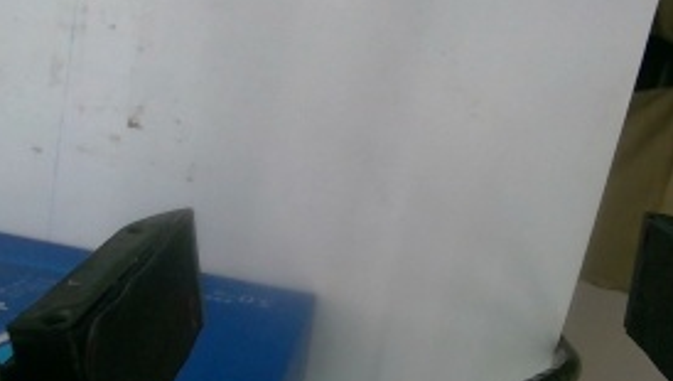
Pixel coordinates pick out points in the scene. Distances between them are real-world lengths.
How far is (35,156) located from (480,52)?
0.819 feet

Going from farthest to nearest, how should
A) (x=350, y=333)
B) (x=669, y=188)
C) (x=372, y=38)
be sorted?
(x=669, y=188)
(x=350, y=333)
(x=372, y=38)

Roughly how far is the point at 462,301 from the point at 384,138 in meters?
0.10

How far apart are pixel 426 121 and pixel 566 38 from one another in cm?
8.4

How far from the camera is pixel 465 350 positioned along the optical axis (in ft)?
0.98

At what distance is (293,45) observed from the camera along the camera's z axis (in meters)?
0.28

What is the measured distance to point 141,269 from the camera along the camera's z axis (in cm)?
7.9

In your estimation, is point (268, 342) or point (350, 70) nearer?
point (268, 342)

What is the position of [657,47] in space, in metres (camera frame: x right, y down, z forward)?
(0.270, -0.120, 0.437)

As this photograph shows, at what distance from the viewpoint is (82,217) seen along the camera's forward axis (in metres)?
0.31

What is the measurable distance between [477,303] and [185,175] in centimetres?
17.7

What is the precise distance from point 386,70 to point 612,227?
8.71 inches

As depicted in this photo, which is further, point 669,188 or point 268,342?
point 669,188

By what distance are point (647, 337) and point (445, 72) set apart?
8.19 inches

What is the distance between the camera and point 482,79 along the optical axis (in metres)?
0.28

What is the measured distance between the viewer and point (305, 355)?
0.936 feet

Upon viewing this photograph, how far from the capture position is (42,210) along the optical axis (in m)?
0.31

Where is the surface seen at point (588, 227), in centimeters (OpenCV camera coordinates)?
(13.7, 2.0, 28.4)

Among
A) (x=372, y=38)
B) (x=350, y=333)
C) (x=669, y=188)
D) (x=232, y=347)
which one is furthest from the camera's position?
(x=669, y=188)

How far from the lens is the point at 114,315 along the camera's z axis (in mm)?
71

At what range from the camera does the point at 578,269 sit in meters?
0.29

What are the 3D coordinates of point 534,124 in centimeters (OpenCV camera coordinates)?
(10.5, -3.5, 27.9)

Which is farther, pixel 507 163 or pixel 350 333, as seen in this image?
pixel 350 333
